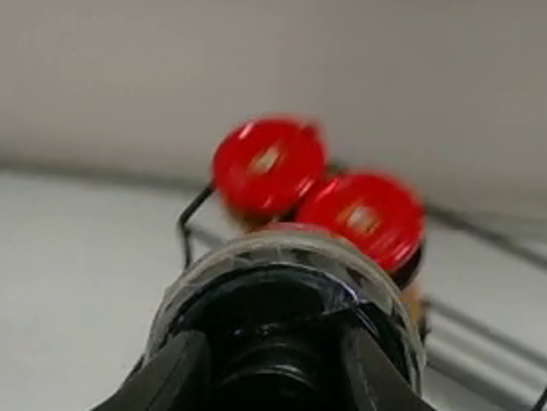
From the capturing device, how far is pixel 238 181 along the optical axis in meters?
0.429

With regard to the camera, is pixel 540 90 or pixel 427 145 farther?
pixel 427 145

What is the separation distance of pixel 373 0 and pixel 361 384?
0.503m

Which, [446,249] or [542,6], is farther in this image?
[446,249]

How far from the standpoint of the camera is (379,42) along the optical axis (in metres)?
0.607

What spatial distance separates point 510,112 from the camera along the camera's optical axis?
62.6 centimetres

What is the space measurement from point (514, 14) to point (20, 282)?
0.518 meters

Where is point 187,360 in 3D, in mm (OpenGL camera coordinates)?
(-14, -25, -124)

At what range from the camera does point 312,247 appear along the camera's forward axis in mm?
163

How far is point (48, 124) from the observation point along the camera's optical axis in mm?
816

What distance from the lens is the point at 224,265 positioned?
16.0cm

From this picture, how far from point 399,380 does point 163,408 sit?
3.4cm

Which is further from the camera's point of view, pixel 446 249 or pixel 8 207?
pixel 8 207

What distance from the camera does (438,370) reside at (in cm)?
63.3

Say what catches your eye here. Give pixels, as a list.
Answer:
- clear jar (290, 265)

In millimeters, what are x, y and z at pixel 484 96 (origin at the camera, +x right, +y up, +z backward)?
(168, 86, -620)

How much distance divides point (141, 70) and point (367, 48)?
0.213m

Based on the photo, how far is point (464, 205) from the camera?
0.737 m
